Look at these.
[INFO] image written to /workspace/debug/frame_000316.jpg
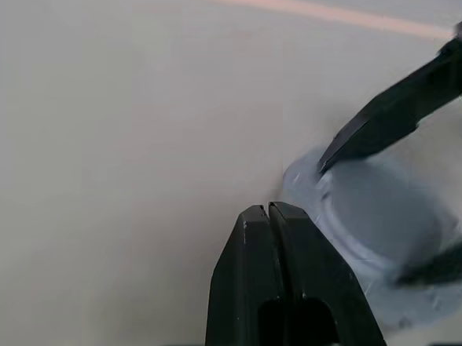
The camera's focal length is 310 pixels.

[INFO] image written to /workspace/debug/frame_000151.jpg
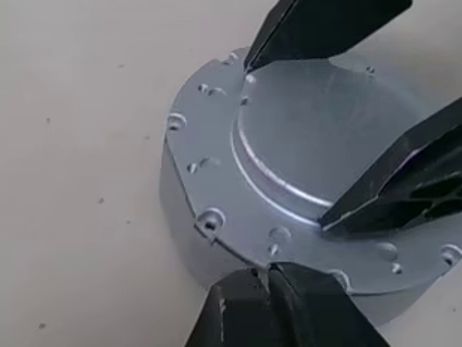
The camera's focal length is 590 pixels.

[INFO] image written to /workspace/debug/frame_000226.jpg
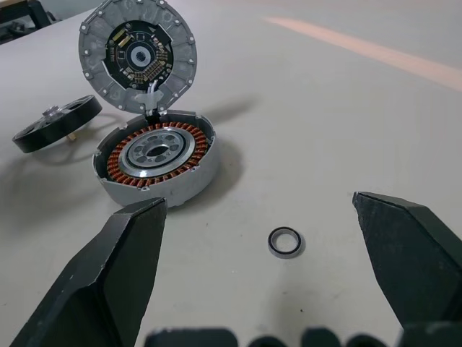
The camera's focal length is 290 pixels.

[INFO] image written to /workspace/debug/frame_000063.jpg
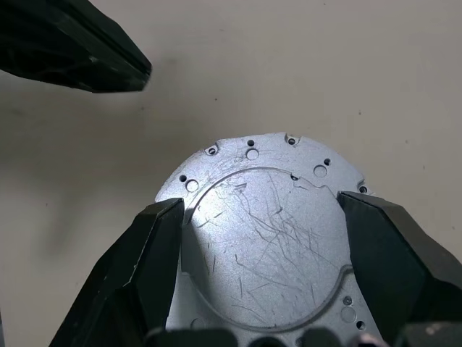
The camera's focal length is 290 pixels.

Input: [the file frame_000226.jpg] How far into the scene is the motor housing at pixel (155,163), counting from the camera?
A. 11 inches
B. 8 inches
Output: B
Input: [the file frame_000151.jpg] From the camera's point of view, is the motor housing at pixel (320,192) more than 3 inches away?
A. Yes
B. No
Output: A
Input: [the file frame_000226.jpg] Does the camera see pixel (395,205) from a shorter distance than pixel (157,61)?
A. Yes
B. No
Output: A
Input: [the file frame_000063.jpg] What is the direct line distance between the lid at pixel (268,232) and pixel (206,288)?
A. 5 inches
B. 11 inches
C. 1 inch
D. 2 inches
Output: C
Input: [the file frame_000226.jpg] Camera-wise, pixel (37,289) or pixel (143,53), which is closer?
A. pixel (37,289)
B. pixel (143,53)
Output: A
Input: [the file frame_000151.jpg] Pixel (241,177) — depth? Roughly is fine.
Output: 6 inches
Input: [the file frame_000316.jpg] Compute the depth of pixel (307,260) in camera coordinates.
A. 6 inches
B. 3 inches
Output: B
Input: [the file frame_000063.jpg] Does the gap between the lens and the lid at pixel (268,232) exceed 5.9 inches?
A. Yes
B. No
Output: B
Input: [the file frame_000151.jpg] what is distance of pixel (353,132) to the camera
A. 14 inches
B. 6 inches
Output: B
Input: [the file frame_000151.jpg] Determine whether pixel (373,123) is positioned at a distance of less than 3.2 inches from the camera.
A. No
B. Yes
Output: A
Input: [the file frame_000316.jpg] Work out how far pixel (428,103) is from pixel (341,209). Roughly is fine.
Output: 3 inches
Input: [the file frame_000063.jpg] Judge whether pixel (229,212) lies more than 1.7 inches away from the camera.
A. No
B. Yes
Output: B
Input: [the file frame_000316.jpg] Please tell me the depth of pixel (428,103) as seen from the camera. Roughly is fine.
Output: 6 inches
